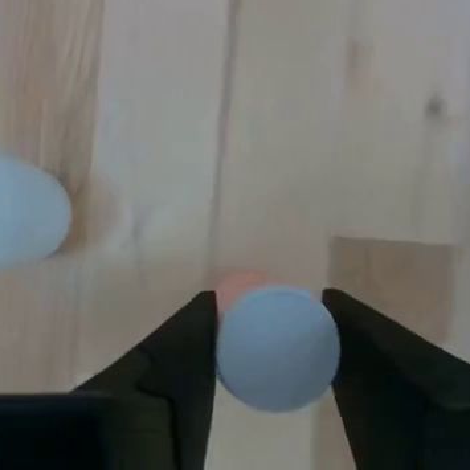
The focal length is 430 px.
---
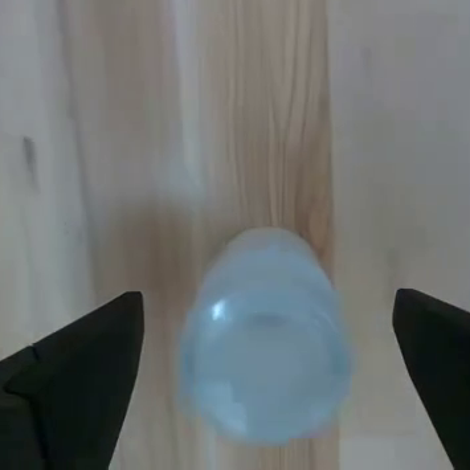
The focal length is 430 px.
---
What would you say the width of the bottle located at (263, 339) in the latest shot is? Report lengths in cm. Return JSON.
{"answer_cm": 2.9}

